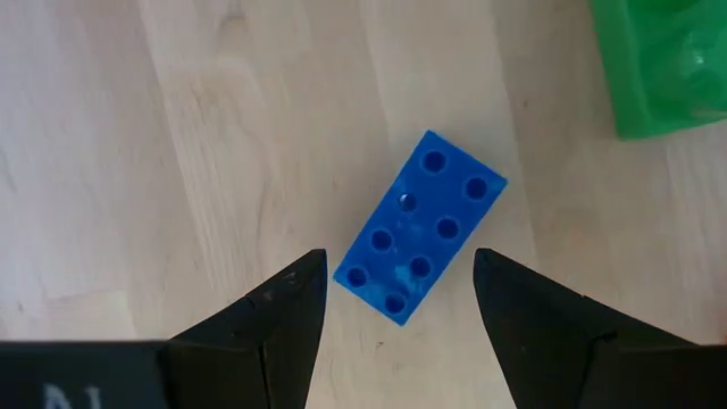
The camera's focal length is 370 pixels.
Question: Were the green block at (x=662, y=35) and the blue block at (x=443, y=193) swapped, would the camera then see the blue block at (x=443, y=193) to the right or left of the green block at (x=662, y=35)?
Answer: right

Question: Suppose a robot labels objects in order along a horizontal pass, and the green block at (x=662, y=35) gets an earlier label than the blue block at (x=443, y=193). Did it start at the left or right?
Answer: right

